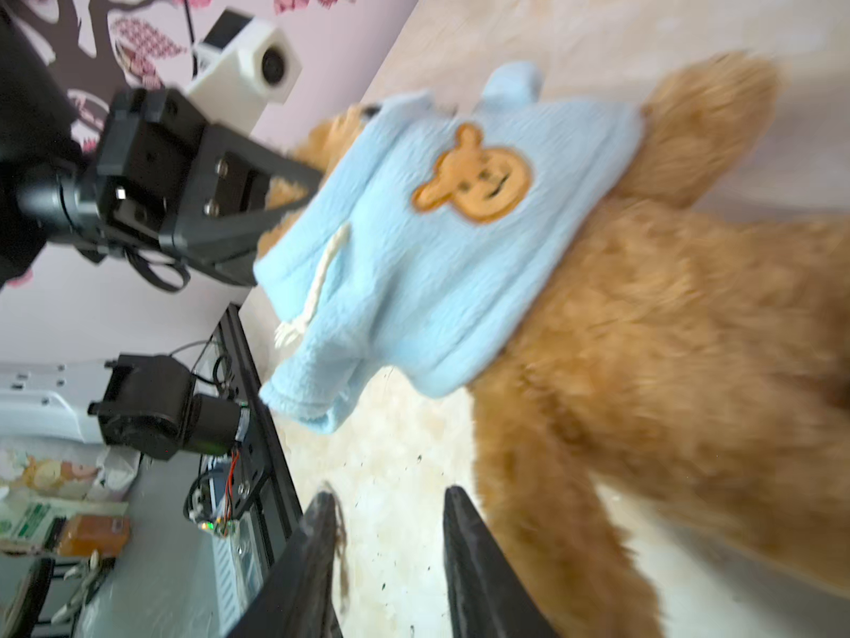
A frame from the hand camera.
(1) For an observer opposite the camera and looking at it, does the light blue hoodie appear to the right of the golden-brown curly plush teddy bear?
Solution: yes
(2) To make the light blue hoodie's bounding box enclose the golden-brown curly plush teddy bear as well, do you extend it on the left or right side?
Solution: right
(3) If the photo is revealed on screen with a downward wipe, which of the light blue hoodie or the golden-brown curly plush teddy bear shows up first?
Solution: the light blue hoodie
